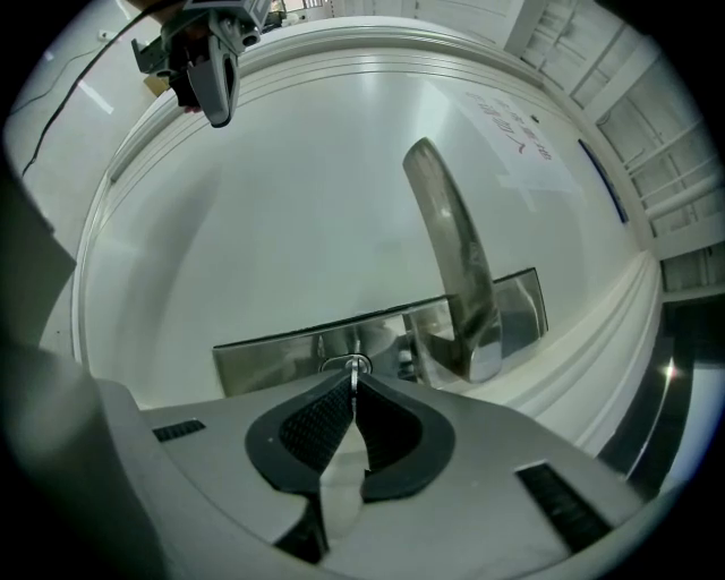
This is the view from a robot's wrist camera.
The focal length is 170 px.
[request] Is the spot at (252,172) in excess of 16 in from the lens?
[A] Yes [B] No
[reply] B
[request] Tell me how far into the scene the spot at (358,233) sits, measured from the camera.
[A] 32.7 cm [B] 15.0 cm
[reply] B
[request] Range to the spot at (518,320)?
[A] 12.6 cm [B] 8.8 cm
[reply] A
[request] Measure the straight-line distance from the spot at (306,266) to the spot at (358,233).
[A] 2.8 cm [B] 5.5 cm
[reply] B
